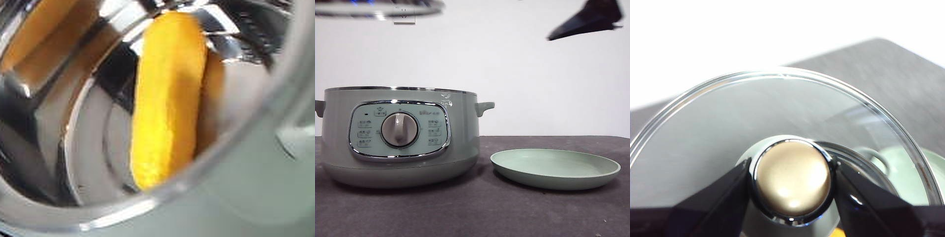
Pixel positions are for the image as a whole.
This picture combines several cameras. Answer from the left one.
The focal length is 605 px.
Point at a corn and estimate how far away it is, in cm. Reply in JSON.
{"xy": [166, 100], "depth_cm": 36.9}
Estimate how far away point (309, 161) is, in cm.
29.8
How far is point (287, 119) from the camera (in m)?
0.277
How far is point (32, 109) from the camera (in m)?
0.408
